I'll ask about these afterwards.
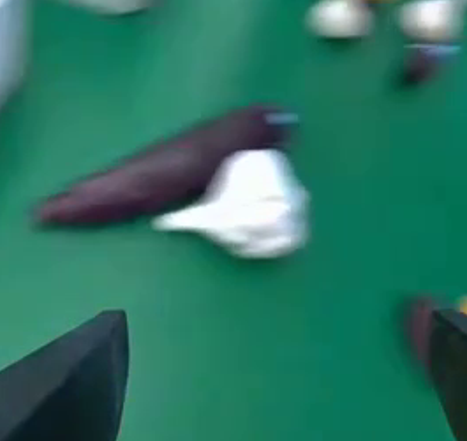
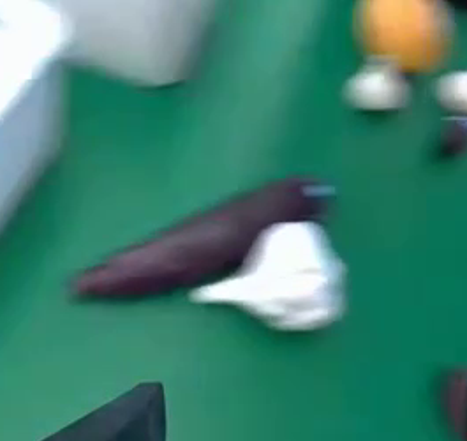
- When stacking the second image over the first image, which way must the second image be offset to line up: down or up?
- Up.
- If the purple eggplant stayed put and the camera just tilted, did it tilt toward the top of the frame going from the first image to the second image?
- Yes.
